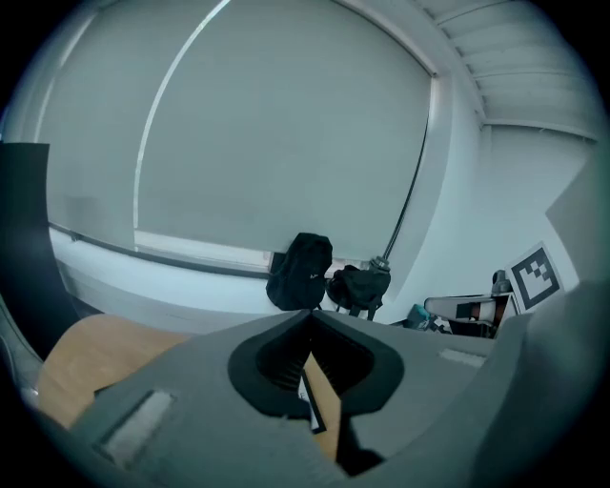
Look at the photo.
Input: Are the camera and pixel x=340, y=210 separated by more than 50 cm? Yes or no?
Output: yes
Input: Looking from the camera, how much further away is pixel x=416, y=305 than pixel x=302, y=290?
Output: 55.0 cm
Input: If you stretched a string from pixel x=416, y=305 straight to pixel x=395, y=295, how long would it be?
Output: 55.7 cm
